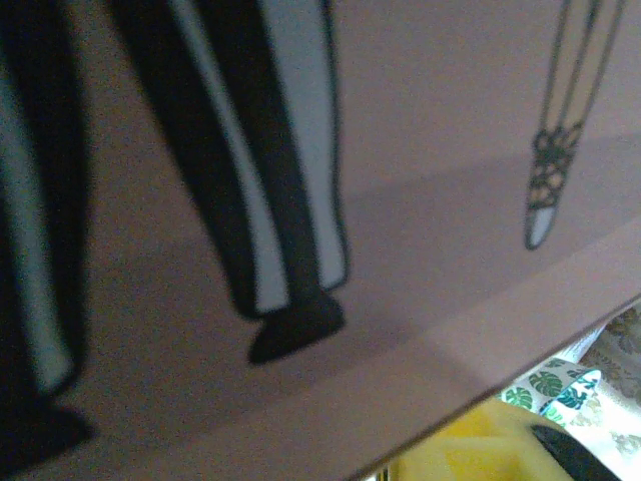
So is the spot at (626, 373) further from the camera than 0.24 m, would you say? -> Yes.
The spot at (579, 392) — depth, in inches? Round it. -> About 15 in.
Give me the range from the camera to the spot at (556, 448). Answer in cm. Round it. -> About 6 cm.
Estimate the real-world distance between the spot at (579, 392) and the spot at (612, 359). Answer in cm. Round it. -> About 24 cm.
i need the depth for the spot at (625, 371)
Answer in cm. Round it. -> About 53 cm.
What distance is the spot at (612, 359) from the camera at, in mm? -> About 542 mm.
